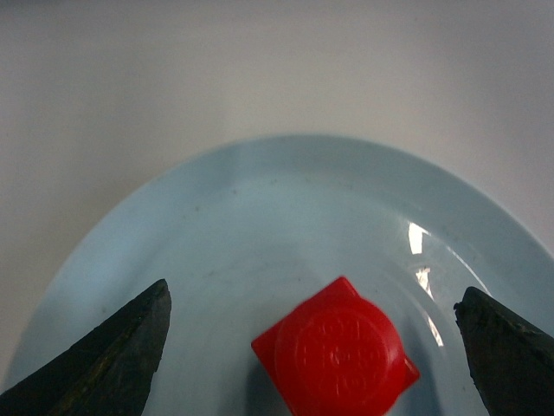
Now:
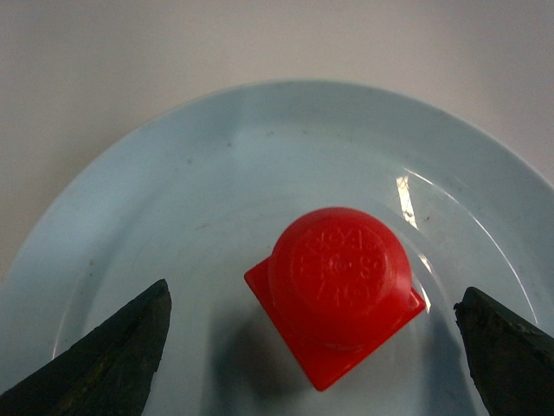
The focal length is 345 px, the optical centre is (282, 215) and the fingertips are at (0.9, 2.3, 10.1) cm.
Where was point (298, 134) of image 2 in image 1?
[301, 182]
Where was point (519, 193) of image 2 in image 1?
[512, 248]
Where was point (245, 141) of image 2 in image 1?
[249, 189]
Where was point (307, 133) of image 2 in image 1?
[310, 181]
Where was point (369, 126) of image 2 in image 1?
[369, 176]
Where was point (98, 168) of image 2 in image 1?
[109, 221]
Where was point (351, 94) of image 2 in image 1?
[352, 146]
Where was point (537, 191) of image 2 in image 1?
[529, 246]
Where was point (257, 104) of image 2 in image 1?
[260, 154]
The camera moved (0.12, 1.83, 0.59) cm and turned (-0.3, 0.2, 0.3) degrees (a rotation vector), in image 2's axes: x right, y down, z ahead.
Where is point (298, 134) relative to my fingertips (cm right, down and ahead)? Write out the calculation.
Same point in image 1: (301, 182)
Lens distortion: small
Without the rotation = (301, 182) rotated by (0.3, -0.2, -0.3) degrees = (300, 180)
Shift in y = 180 - 134 = 46 px
Pixels from centre = 180 - 215 = -35 px
Depth = (focal length · move down - pixels from centre · move ahead) / shift = (345 · 1.83 - (-35) · 0.59) / 46 = (631.35 - (-20.65)) / 46 = 652 / 46 = 14.2 cm
Right of the camera = (x - centre x) · depth / focal length = (298 - 282) · 14.2 / 345 = 0.7 cm
Down from the camera = (y - centre y) · depth / focal length = (134 - 215) · 14.2 / 345 = -3.3 cm
From the fingertips = (right, down, depth) - fingertips = (0.7, -3.3, 14.2) - (0.9, 2.3, 10.1) = (-0.2, -5.6, 4.1) cm
Between the fingers? no
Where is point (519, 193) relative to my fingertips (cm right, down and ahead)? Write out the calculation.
Same point in image 1: (512, 248)
Lens distortion: small
Without the rotation = (512, 248) rotated by (0.3, -0.2, -0.3) degrees = (510, 245)
Shift in y = 245 - 193 = 52 px
Pixels from centre = 245 - 215 = 30 px
Depth = (focal length · move down - pixels from centre · move ahead) / shift = (345 · 1.83 - 30 · 0.59) / 52 = (631.35 - 17.7) / 52 = 613.65 / 52 = 11.8 cm
Right of the camera = (x - centre x) · depth / focal length = (519 - 282) · 11.8 / 345 = 8.1 cm
Down from the camera = (y - centre y) · depth / focal length = (193 - 215) · 11.8 / 345 = -0.8 cm
From the fingertips = (right, down, depth) - fingertips = (8.1, -0.8, 11.8) - (0.9, 2.3, 10.1) = (7.2, -3.1, 1.7) cm
Between the fingers? no
